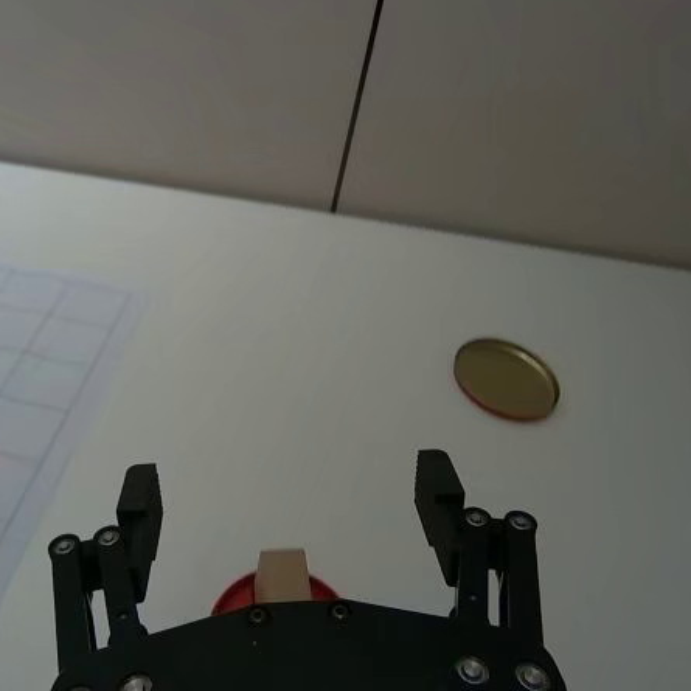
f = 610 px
<question>is the round brass-coloured lid located at (505, 376) thinner than 3 centimeters across</question>
<answer>No</answer>
<question>distance camera the round brass-coloured lid located at (505, 376)
(Unit: centimetres)</question>
<answer>Somewhere near 37.2 centimeters.</answer>
